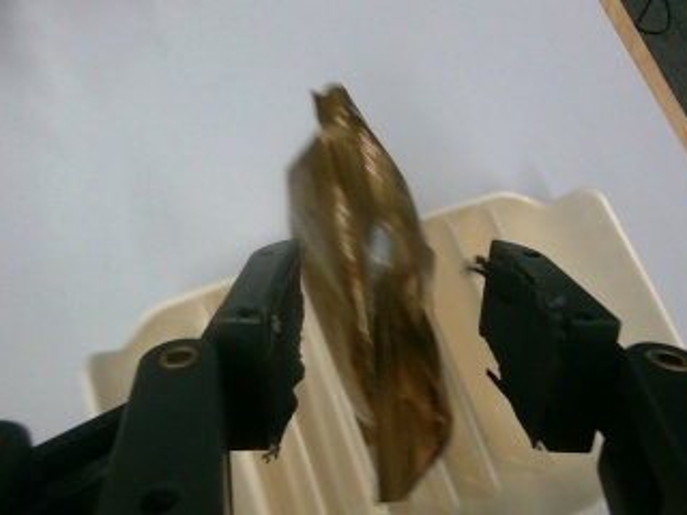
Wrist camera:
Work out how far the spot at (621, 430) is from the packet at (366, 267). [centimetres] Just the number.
4.7
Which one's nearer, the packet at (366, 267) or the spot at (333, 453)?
packet at (366, 267)
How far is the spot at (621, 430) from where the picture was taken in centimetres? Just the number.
6.9
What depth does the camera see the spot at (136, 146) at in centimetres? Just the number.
29.1
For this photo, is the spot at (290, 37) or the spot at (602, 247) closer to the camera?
spot at (602, 247)
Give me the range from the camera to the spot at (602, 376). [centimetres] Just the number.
7.2
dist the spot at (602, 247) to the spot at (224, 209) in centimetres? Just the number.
20.9
